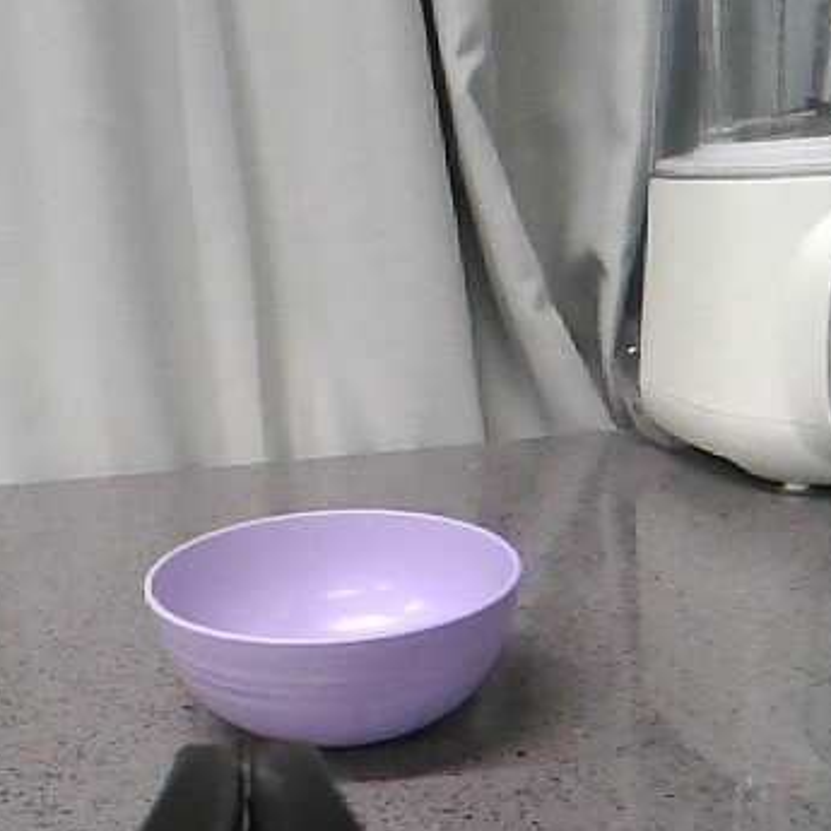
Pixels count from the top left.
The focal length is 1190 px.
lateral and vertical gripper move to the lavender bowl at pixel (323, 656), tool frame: Right 1.0 inches; down 3.8 inches.
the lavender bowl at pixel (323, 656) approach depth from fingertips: 8.9 inches.
